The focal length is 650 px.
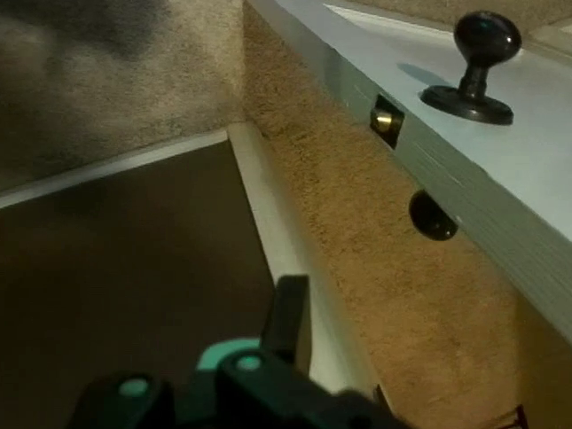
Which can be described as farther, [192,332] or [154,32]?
[154,32]

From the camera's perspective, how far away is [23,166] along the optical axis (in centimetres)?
136.0

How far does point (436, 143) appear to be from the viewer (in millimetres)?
387

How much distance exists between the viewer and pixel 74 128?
1.349 m

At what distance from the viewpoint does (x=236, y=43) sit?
134.0cm

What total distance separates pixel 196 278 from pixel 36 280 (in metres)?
0.278

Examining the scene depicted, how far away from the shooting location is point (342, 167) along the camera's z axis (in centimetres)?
150.2

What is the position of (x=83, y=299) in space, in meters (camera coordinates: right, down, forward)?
(-0.267, 0.114, 0.910)

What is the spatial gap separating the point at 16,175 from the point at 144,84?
12.24 inches

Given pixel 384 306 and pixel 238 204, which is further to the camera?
pixel 384 306

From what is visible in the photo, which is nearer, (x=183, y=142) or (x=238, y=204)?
(x=238, y=204)

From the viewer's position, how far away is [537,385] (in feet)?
6.341

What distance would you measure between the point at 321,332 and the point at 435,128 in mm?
349

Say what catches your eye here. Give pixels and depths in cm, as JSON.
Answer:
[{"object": "latch", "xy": [385, 121], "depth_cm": 46.7}]

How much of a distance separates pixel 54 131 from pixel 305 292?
129.3 centimetres

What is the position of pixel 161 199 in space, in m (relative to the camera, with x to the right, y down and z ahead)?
(-0.210, -0.025, 1.152)

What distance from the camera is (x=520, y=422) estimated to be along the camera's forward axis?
1.992m

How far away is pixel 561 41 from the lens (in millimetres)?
1315
